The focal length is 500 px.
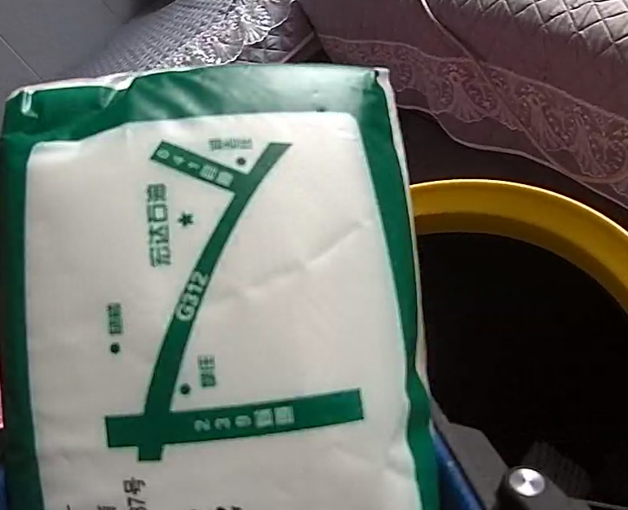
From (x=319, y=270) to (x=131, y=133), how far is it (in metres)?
0.04

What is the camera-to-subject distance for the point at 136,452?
0.07 metres

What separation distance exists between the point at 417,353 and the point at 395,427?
0.01m

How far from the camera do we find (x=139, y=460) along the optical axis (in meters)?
0.07

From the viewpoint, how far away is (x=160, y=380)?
72 millimetres

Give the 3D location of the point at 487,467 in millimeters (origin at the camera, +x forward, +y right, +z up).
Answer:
(82, 33, -38)

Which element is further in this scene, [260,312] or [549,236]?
[549,236]

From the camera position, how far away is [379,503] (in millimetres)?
73

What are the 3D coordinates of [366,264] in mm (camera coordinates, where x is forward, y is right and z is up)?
(85, 9, -2)

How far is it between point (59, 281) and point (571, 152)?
63.4 cm

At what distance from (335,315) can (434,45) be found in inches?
28.62

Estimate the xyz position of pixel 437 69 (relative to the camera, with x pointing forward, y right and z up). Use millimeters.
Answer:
(726, 199, 283)

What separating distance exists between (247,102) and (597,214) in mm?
176

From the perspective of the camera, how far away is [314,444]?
7.3 centimetres

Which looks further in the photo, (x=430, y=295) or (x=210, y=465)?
(x=430, y=295)

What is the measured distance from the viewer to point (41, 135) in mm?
81

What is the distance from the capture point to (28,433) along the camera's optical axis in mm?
68

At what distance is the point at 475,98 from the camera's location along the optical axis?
701 millimetres

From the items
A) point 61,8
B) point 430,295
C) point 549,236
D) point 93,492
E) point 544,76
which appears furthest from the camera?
point 61,8

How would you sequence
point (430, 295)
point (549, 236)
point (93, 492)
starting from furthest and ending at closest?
point (430, 295)
point (549, 236)
point (93, 492)

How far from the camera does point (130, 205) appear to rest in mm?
79

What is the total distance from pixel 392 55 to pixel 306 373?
0.87 meters
